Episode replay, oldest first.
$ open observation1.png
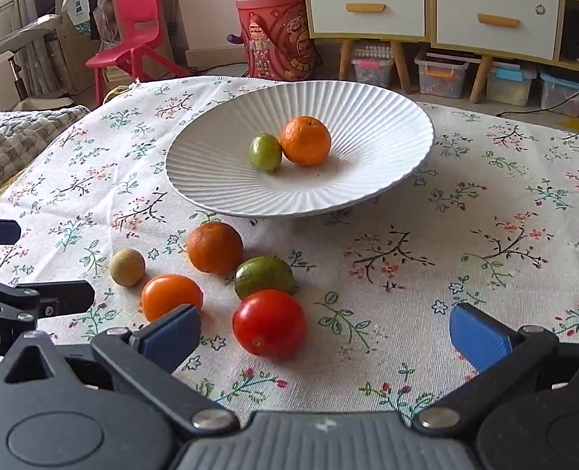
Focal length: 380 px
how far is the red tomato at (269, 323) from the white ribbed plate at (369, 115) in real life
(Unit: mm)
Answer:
226 mm
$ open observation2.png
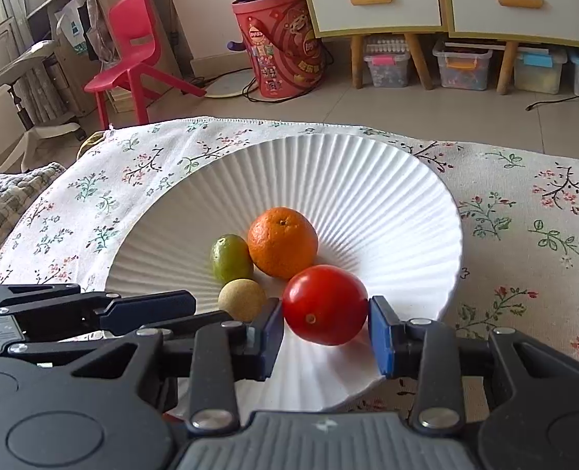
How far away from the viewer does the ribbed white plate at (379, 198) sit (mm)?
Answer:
237 mm
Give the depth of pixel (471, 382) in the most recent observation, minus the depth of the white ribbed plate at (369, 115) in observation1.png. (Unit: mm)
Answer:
-177 mm
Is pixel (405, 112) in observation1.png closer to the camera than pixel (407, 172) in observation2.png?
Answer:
nope
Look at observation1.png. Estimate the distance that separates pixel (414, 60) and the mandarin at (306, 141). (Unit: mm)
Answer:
1006 mm
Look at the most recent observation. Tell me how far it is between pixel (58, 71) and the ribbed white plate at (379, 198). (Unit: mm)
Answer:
2159 mm
